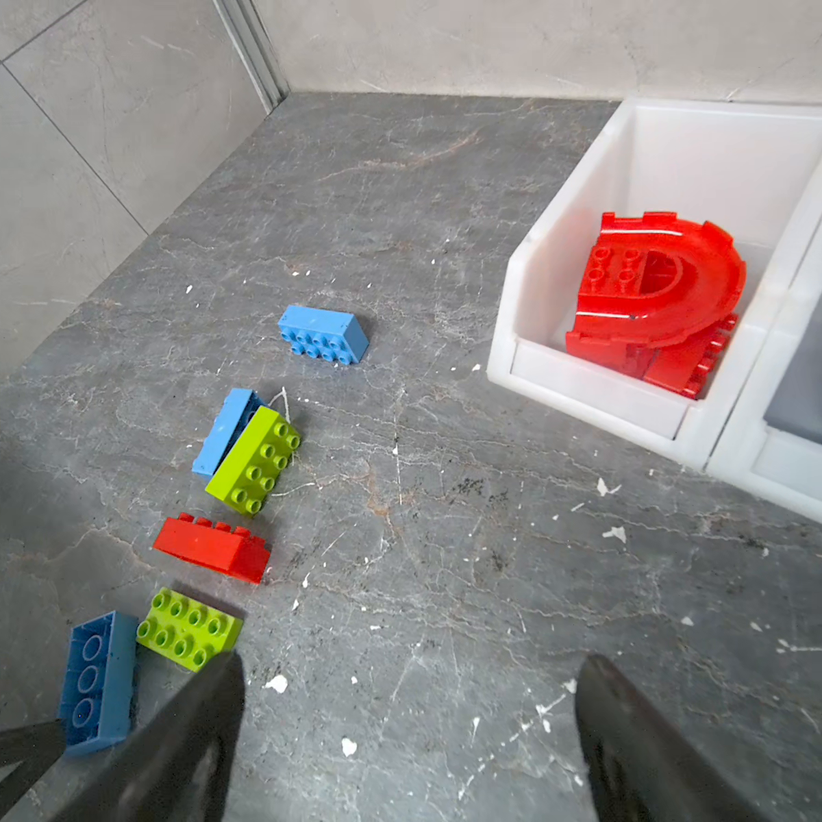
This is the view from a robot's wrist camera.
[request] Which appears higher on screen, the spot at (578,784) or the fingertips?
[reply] The fingertips.
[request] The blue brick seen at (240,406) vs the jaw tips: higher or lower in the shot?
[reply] Higher.
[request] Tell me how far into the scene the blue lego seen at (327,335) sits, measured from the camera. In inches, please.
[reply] Approximately 13.4 inches.
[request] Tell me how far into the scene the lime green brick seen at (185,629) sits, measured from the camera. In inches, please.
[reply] Approximately 10.9 inches.
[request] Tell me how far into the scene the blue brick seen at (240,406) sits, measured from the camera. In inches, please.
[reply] Approximately 12.8 inches.
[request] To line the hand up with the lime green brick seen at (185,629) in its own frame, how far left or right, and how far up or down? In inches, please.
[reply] 5.2 inches left, 5.8 inches down.
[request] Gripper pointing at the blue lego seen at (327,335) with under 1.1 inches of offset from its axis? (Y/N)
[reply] N.
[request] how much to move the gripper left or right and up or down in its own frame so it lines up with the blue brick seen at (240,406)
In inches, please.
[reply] 4.6 inches left, 2.2 inches down.
